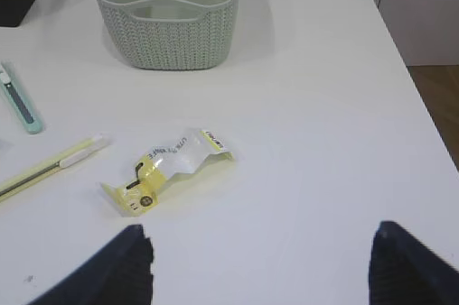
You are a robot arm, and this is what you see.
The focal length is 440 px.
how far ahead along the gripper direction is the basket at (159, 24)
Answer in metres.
0.371

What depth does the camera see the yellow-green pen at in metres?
0.416

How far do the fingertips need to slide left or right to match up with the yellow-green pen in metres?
0.172 to the left

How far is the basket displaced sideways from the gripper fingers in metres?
0.095 to the left

